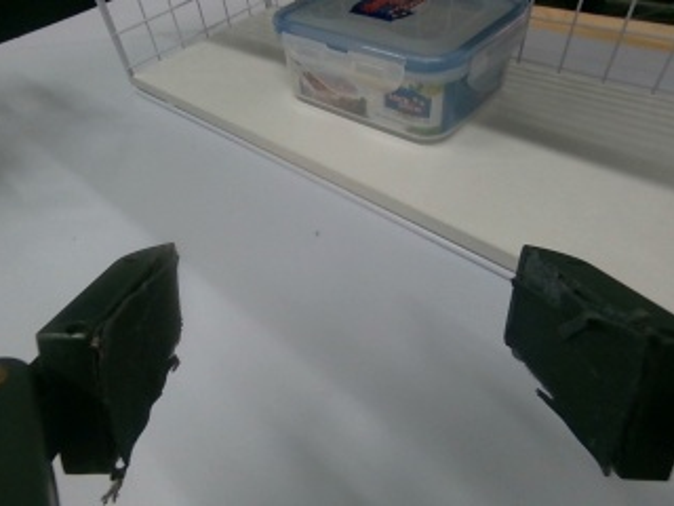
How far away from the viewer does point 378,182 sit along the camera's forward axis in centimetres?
23.4

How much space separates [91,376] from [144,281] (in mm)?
20

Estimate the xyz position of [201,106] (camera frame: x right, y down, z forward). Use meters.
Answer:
(-0.092, -0.099, 0.303)

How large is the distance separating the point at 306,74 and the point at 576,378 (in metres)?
0.23

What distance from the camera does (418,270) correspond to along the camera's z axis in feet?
0.69

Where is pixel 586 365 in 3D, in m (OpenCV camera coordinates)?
(0.040, 0.018, 0.077)

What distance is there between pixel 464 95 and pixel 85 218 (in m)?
0.22

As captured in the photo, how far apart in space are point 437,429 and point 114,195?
0.717 feet

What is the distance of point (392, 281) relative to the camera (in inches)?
8.17

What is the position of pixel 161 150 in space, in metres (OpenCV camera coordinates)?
(-0.116, -0.068, 0.293)

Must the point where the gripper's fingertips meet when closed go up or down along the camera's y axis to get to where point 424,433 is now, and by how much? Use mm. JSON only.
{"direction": "down", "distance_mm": 54}

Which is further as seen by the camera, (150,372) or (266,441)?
(266,441)

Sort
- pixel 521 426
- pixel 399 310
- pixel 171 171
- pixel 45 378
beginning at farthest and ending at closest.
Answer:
1. pixel 171 171
2. pixel 399 310
3. pixel 521 426
4. pixel 45 378

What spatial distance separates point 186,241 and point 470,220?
0.461ft

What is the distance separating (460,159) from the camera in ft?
0.79

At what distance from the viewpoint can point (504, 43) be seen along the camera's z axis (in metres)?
0.24

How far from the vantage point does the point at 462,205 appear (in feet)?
0.72

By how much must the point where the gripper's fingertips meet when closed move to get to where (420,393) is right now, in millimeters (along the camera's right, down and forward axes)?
(31, 43, 58)

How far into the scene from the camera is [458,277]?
0.678 ft

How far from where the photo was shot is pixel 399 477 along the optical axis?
151mm

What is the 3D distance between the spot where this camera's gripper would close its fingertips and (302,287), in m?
0.10

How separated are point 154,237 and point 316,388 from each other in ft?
0.41

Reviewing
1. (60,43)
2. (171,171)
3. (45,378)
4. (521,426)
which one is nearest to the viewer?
(45,378)

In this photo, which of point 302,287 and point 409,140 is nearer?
point 302,287

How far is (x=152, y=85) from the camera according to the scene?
0.33m

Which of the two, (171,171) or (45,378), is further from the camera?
(171,171)

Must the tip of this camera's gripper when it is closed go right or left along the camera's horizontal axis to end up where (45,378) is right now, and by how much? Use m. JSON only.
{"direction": "left", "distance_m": 0.041}
